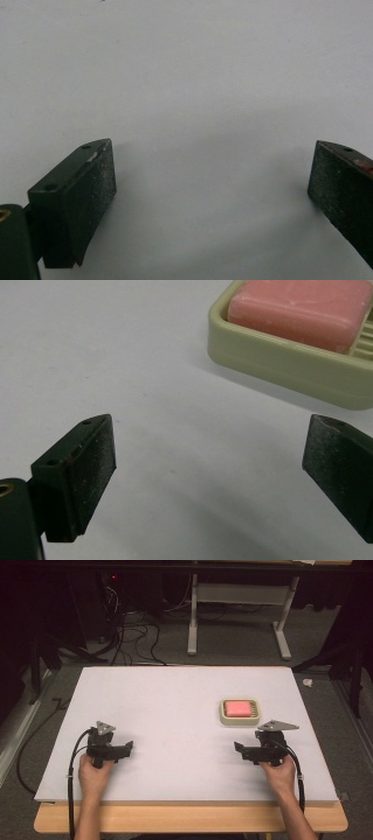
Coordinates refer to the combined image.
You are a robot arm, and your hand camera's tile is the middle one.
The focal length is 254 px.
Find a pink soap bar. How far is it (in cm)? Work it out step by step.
Location: (301, 307)
Edge pixels: (228, 316), (364, 316)
Size in pixels = 364 - 228 = 136 px
True size ~ 7.7 cm
Depth = focal length * true size / size in pixels = 254 * 7.7 / 136 = 14.4 cm
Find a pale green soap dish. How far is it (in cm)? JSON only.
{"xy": [315, 368], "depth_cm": 14.9}
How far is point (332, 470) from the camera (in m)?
0.09
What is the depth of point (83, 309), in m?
0.25
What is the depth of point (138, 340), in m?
0.22
